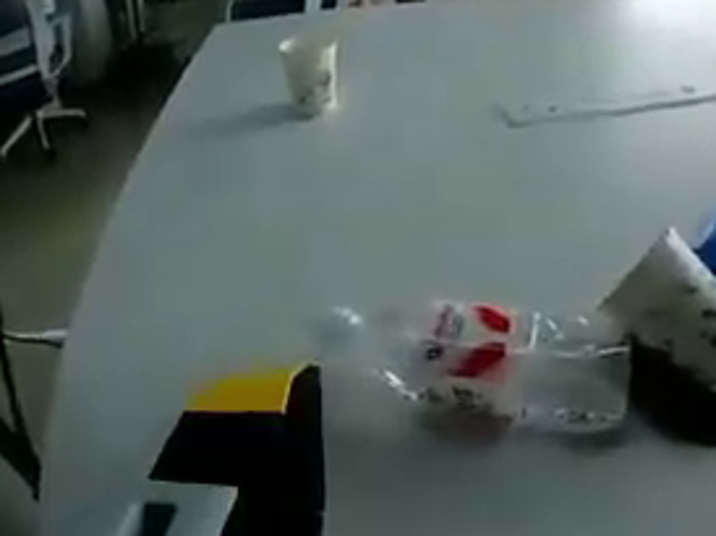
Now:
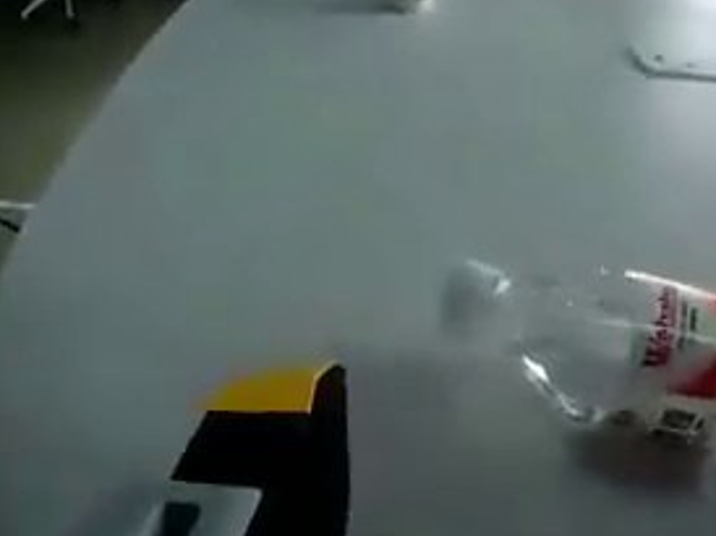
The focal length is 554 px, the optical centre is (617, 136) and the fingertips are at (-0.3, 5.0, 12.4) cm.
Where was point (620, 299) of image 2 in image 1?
[419, 319]
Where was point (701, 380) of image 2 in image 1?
[468, 366]
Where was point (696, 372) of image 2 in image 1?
[463, 361]
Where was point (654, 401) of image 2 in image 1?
[444, 381]
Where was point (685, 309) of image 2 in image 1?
[456, 320]
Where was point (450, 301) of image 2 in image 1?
[324, 339]
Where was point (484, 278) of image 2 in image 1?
[342, 318]
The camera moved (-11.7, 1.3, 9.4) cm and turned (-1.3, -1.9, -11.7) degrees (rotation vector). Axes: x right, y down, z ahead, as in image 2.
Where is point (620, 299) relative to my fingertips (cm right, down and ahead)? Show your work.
Same point in image 1: (419, 319)
Lens distortion: too large to triangulate
Depth ≈ 18.5 cm
Right of the camera ≈ 0.1 cm
Down from the camera ≈ 5.6 cm
Offset = (right, down, depth) - fingertips = (0.1, 5.6, 18.5) - (-0.3, 5.0, 12.4) = (0.4, 0.6, 6.1) cm
Would closing now pinch that exact spot? no
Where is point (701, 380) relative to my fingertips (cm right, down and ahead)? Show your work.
Same point in image 1: (468, 366)
Lens distortion: too large to triangulate
Depth ≈ 16.9 cm
Right of the camera ≈ 2.8 cm
Down from the camera ≈ 8.0 cm
Offset = (right, down, depth) - fingertips = (2.8, 8.0, 16.9) - (-0.3, 5.0, 12.4) = (3.1, 3.0, 4.5) cm
Would closing now pinch that exact spot? no
